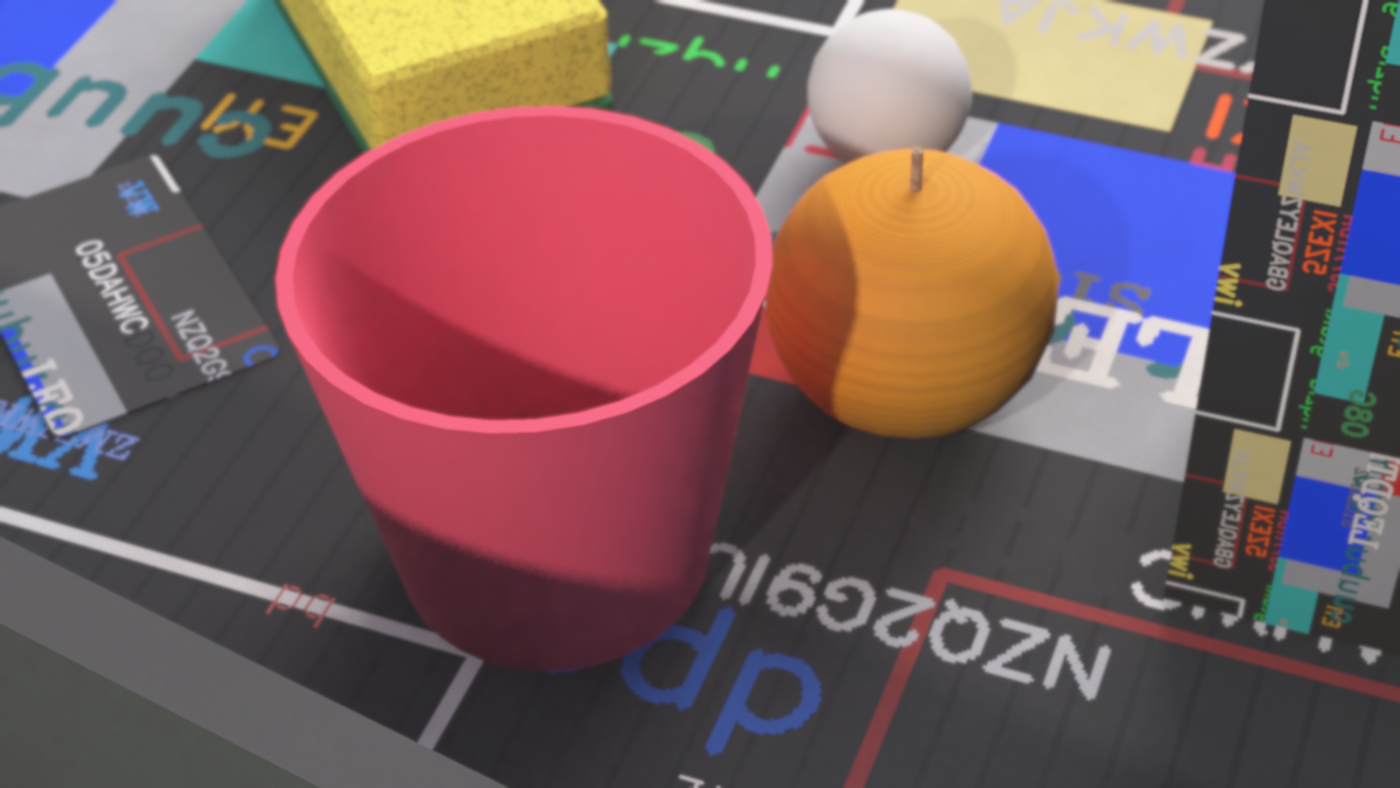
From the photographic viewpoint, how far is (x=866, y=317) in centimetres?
47.2

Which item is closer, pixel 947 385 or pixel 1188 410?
pixel 947 385

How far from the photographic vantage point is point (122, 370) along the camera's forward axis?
20.91 inches

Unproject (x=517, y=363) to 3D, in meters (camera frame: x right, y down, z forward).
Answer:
(-0.039, -0.006, 0.495)

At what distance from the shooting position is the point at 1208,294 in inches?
21.27

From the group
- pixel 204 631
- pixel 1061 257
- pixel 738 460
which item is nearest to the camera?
pixel 204 631

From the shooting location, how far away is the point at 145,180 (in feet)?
1.91

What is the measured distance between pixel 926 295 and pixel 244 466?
0.508ft

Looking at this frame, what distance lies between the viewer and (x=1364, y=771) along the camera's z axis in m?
0.44

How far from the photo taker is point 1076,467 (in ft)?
1.65

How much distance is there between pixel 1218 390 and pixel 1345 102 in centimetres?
7.0

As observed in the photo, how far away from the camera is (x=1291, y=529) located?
448 millimetres

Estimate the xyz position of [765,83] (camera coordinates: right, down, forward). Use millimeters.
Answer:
(17, -80, 603)

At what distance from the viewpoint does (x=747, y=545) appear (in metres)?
0.49

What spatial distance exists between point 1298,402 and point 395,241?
0.582 ft

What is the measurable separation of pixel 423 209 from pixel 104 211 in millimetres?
140

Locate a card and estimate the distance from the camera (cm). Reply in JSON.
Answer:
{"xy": [119, 298], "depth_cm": 54.9}

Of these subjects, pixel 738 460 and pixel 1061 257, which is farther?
pixel 1061 257
